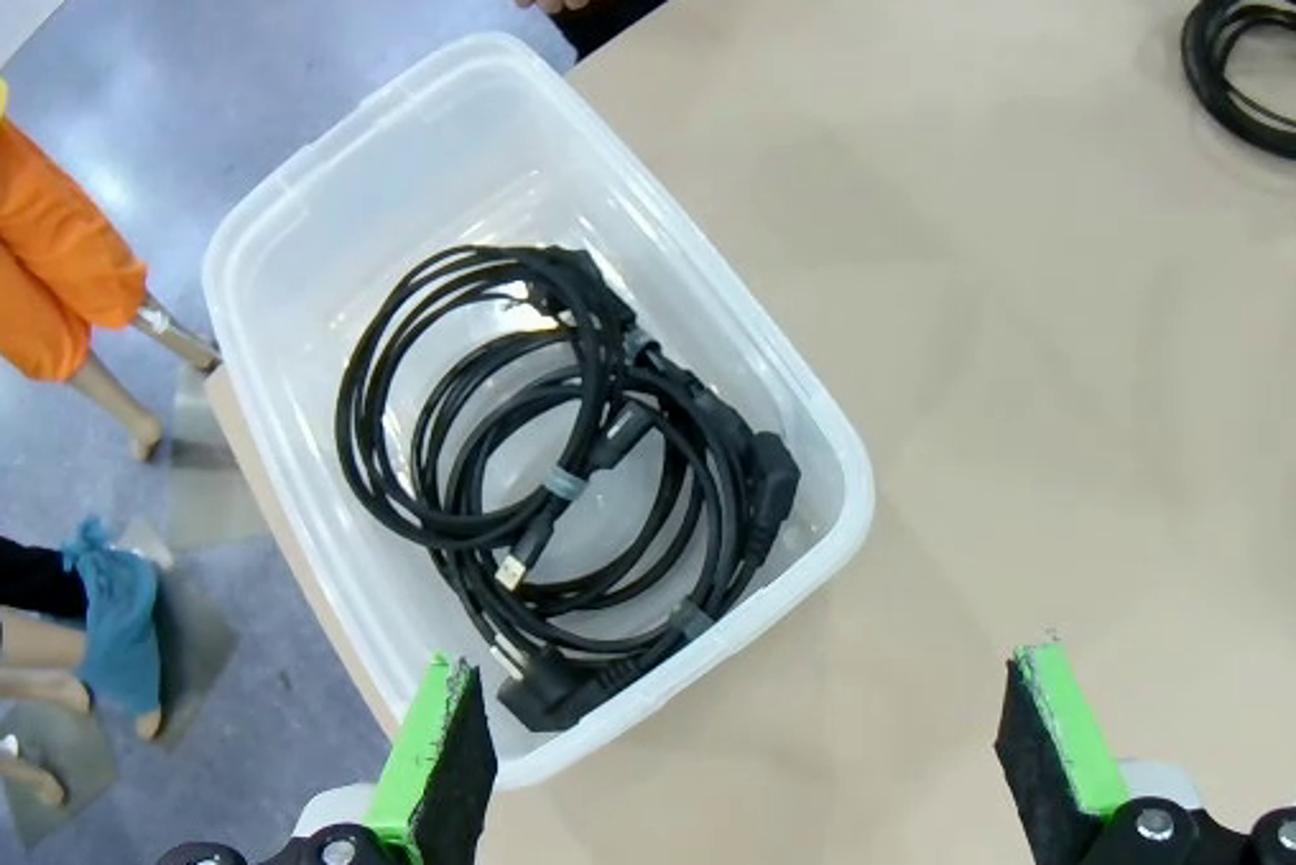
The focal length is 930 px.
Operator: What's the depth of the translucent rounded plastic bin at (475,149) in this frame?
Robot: Somewhere near 489 mm.
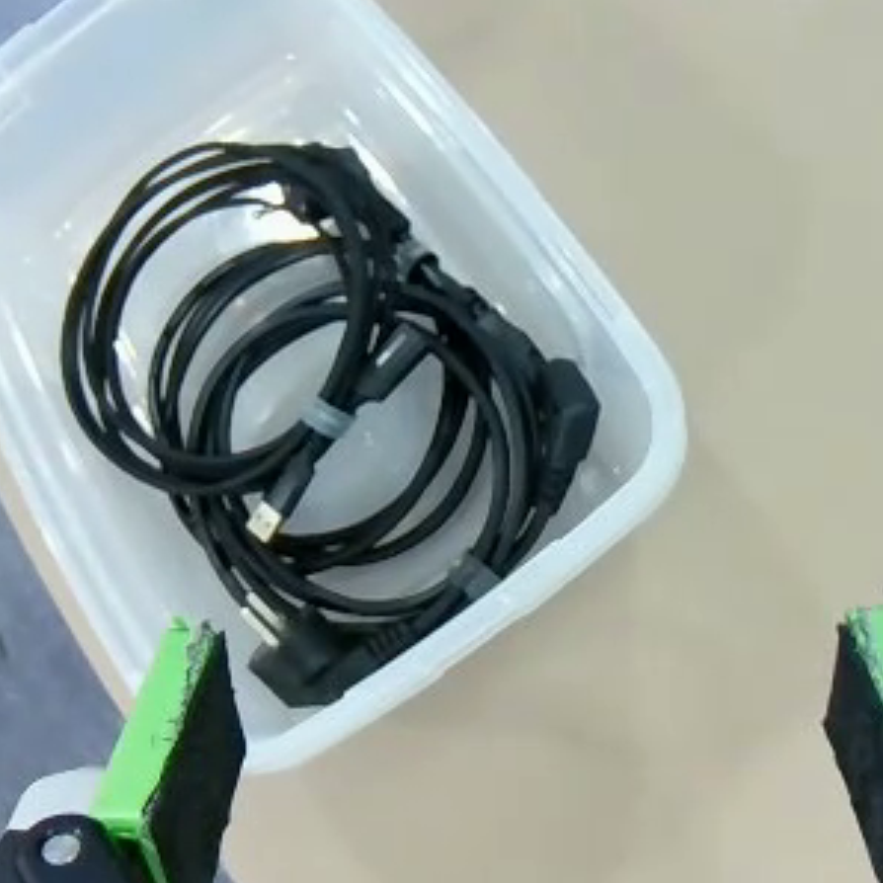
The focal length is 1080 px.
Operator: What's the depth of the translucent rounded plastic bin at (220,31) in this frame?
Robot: Somewhere near 489 mm.
